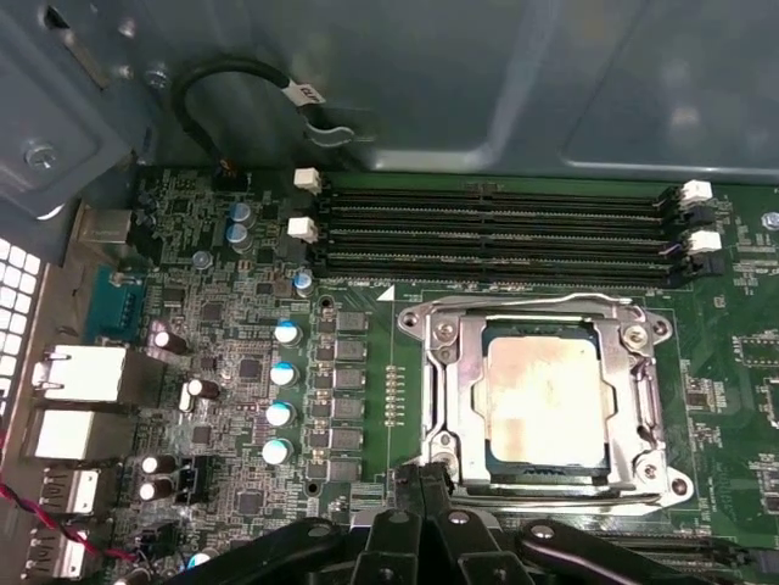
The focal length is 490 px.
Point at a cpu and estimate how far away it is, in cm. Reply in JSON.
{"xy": [543, 400], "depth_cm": 16.6}
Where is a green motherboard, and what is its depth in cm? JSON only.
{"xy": [365, 365], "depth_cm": 17.7}
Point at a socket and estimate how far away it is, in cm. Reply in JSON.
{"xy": [653, 402], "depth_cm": 16.8}
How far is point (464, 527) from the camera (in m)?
0.107
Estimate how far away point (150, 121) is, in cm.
15.6
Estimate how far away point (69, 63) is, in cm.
11.8
